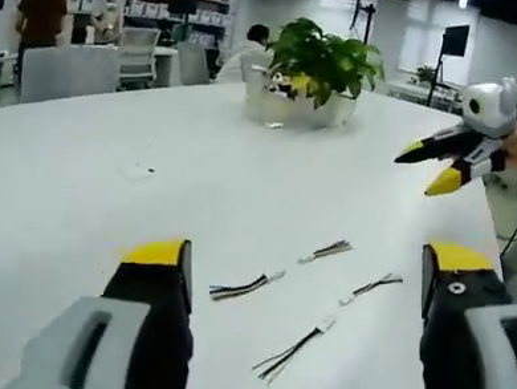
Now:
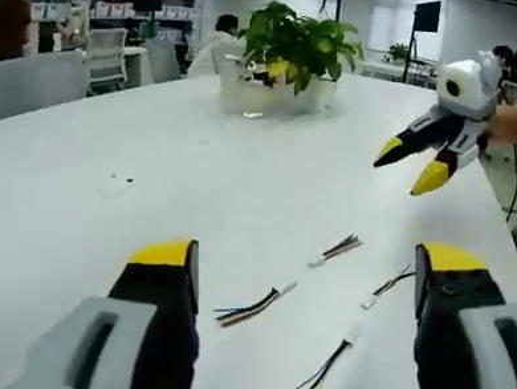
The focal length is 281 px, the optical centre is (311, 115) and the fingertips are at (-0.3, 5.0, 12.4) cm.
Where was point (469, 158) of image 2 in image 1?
[481, 171]
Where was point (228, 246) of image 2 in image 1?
[231, 235]
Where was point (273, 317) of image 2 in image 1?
[259, 299]
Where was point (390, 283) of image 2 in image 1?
[370, 286]
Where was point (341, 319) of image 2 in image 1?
[317, 309]
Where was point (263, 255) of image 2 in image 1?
[260, 246]
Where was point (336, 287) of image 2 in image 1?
[319, 282]
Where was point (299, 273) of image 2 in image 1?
[289, 265]
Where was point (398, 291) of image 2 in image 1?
[377, 294]
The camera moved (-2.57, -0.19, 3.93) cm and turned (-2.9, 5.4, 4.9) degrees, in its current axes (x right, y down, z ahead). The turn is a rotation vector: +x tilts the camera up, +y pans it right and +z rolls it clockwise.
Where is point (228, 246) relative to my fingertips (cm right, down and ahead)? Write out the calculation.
In image 1: (231, 235)
Lens distortion: large, but it mostly cancels out here
With the camera's turn undone = (231, 235) rotated by (2.9, -5.4, -4.9) degrees = (214, 229)
Shift in y = 229 - 246 = -17 px
Pixels from centre = 229 - 115 = 114 px
Depth = (focal length × move down - pixels from centre × move ahead) / shift = (281 × (-0.19) - 114 × 3.93) / (-17) = (-53.39 - 448.02) / (-17) = -501.41 / (-17) = 29.5 cm
Right of the camera ≈ -9.8 cm
Down from the camera ≈ 15.4 cm
Offset = (right, down, depth) - fingertips = (-9.8, 15.4, 29.5) - (-0.3, 5.0, 12.4) = (-9.5, 10.4, 17.1) cm
Would closing now pinch that exact spot? no
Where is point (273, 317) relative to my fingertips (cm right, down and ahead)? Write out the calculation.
In image 1: (259, 299)
Lens distortion: too large to triangulate
Estimated depth ≈ 20.1 cm
Right of the camera ≈ -3.4 cm
Down from the camera ≈ 18.1 cm
Offset = (right, down, depth) - fingertips = (-3.4, 18.1, 20.1) - (-0.3, 5.0, 12.4) = (-3.1, 13.1, 7.7) cm
Would closing now pinch that exact spot? no
